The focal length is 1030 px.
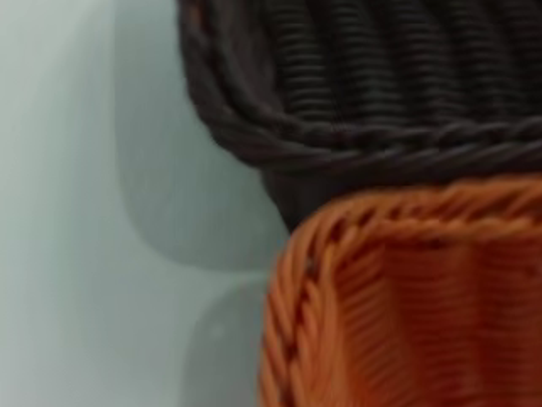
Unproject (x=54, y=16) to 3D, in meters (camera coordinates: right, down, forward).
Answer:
(-0.105, -0.091, 0.496)

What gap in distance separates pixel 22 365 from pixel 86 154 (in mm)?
108

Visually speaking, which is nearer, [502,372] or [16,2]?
[502,372]

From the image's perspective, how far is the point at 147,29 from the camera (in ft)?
1.624

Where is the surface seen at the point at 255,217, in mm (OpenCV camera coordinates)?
(-6, 6, 429)

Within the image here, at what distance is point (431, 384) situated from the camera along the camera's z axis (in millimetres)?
343

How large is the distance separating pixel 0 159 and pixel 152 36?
99 mm

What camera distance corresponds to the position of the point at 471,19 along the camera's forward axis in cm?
49.8

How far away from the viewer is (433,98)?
0.464m

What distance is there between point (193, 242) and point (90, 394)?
0.263ft

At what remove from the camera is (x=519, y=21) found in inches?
19.61

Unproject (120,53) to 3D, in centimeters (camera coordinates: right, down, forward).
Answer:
(-7.1, -7.2, 48.6)

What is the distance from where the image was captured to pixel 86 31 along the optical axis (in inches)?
19.40

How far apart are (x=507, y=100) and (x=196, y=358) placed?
18.7 cm

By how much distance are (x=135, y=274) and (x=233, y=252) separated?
41 millimetres

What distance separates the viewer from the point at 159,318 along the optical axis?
1.308 ft

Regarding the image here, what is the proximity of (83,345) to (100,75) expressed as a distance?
5.69 inches

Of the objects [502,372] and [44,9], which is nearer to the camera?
[502,372]

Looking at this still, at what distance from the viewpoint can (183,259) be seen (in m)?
0.418

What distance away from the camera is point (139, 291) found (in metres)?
0.407

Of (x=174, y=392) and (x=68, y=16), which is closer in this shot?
(x=174, y=392)
